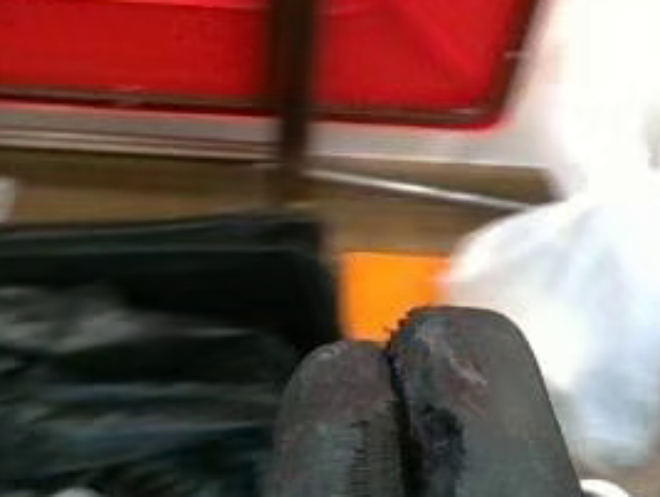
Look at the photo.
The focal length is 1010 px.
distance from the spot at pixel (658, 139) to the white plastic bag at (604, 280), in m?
0.245

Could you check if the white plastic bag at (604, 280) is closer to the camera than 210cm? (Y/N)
Y

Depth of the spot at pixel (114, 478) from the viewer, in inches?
32.4

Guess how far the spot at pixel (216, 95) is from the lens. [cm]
99.7

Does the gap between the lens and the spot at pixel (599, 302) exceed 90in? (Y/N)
N

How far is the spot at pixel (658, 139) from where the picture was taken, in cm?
111.9

